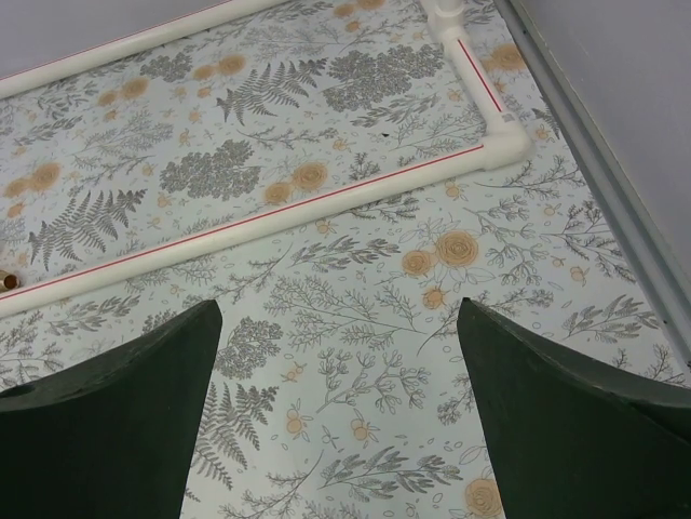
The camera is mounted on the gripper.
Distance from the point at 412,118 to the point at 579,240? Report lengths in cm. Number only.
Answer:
22.2
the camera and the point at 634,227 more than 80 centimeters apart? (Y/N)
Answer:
N
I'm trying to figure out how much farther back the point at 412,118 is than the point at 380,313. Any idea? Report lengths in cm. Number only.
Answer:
9.2
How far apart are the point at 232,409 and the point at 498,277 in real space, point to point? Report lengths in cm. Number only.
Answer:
26.8
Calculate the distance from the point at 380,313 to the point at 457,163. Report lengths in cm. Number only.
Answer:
17.0
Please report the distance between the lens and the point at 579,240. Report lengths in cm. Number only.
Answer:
38.7
